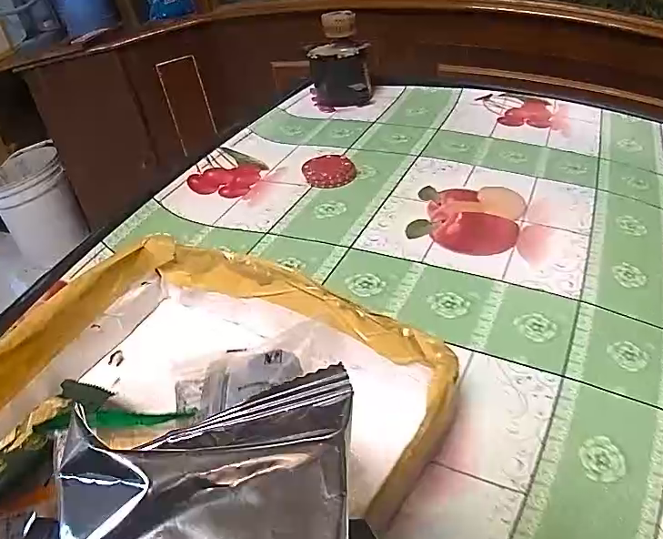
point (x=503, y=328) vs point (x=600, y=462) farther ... point (x=503, y=328)
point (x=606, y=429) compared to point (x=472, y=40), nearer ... point (x=606, y=429)
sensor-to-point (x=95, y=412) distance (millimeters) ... 236
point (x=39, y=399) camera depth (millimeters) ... 251
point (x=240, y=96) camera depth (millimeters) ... 1436
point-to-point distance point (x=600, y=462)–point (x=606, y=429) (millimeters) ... 19
